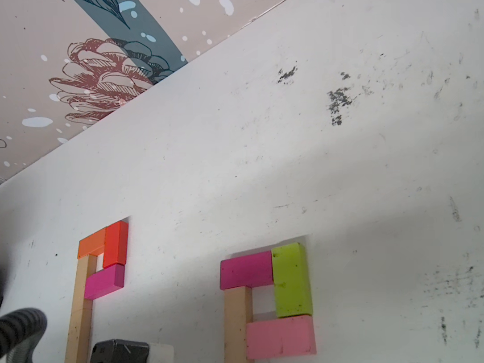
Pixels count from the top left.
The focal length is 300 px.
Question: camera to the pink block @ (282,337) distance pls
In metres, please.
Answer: 0.259 metres

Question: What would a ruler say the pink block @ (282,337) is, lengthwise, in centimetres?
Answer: 6.2 centimetres

